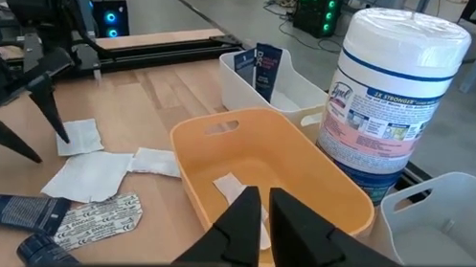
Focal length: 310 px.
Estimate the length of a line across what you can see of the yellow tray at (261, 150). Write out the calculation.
Physical span ≈ 18.9 cm
Opposite edges: (179, 166), (342, 173)
Apparent span = √((342 − 179)² + (173 − 166)²) = 163 px
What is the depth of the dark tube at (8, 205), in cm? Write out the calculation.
Physical span ≈ 3.1 cm
Opposite edges: (7, 225), (9, 195)
Apparent span = √((9 − 7)² + (225 − 195)²) = 30 px
Depth = focal length × physical span ÷ apparent span = 310 × 3.1 ÷ 30 = 32.0 cm
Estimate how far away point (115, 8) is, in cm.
224.1
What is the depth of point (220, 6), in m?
4.003
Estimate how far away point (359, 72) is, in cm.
28.7
